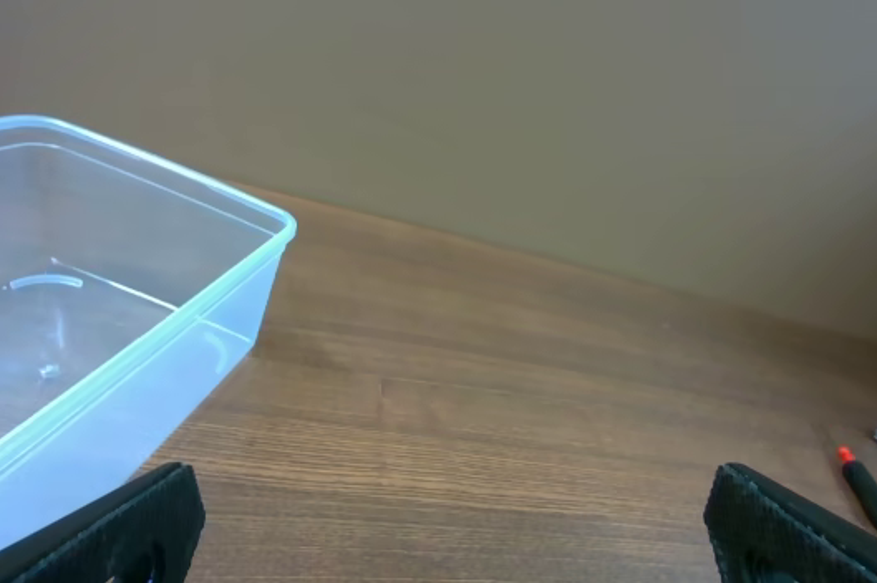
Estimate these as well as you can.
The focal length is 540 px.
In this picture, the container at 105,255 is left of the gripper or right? left
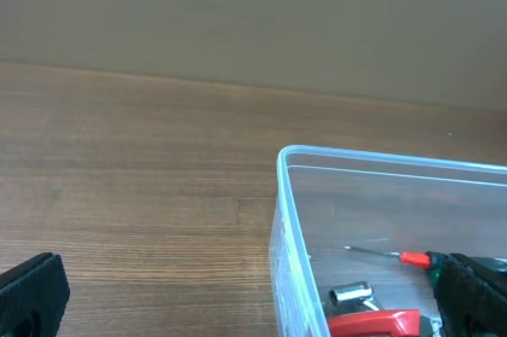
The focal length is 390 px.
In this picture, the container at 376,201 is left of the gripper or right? right
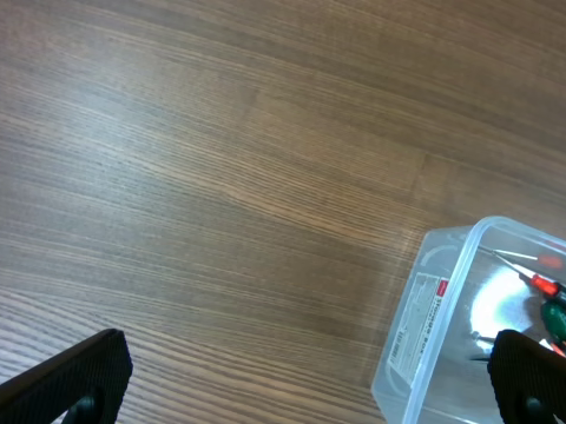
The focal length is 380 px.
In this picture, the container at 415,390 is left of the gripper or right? right
